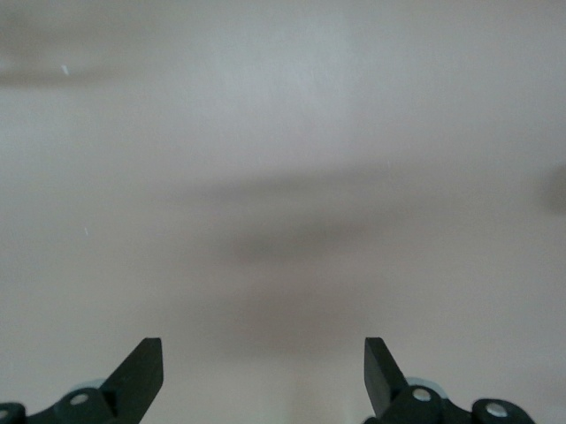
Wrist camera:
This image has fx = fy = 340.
which is deeper point (133, 40) or point (529, 262) -> point (529, 262)
Tell me the distance between the camera and point (343, 394). A rough figure will do. -> 651 mm
Which is farther from the spot the photo was taken from, point (444, 380) or point (22, 69)? -> point (444, 380)
please estimate depth for point (434, 238)
A rough figure will do. -> 560 mm
Between point (434, 238) and point (529, 262), what's the distance? A rough figure will do. -> 169 mm
How far is point (63, 230) from me, looking through this camera? A rough figure will do. -> 573 mm
